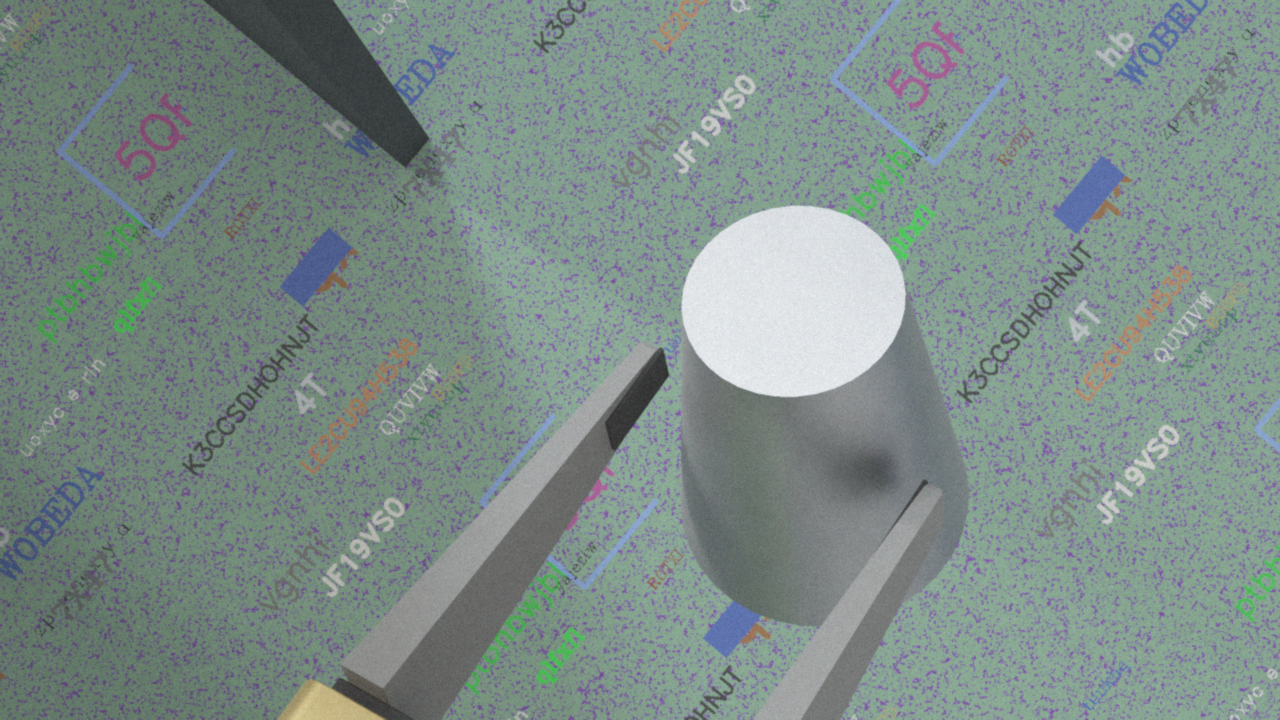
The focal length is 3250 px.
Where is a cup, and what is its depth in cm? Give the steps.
Pixel: (806, 413)
Opposite edges: (681, 457), (934, 374)
Size in the image = √((934 - 681)² + (457 - 374)²) = 266 px
Actual size ≈ 6.6 cm
Distance from the camera = focal length × actual size / size in the image = 3250 × 6.6 / 266 = 80.6 cm
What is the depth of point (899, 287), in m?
0.76
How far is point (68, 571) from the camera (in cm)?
169.0
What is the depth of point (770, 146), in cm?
169.6
